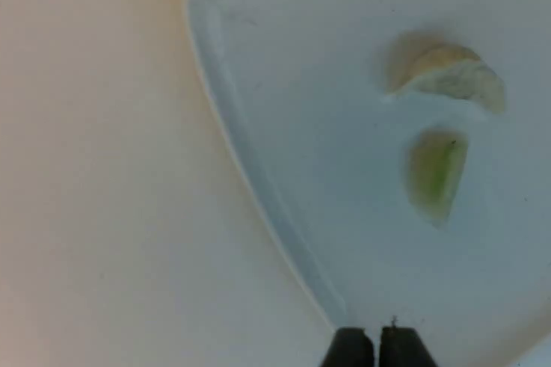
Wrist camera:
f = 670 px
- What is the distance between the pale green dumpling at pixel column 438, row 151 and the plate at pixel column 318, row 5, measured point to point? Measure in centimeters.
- 8.9 cm
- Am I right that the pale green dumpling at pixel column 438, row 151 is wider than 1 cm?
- Yep
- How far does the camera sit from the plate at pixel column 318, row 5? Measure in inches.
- 12.4 in
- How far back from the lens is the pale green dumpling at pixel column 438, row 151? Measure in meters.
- 0.331 m
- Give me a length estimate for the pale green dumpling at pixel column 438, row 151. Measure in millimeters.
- 44 mm
